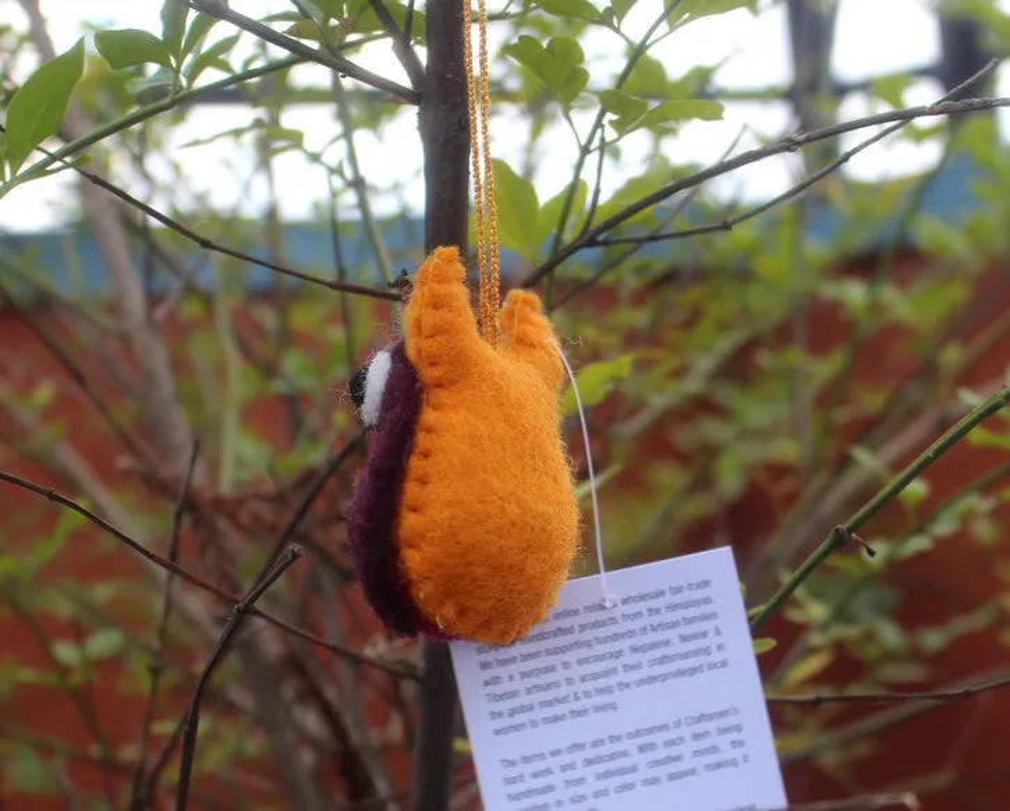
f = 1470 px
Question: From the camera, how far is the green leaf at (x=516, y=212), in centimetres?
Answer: ~34 cm

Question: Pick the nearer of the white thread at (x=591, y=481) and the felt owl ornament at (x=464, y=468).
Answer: the felt owl ornament

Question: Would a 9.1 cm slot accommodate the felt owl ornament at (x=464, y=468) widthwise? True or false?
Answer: true

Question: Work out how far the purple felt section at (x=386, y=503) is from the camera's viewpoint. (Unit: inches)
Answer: ~11 in

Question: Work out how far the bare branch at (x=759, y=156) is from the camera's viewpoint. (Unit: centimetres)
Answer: ~31 cm

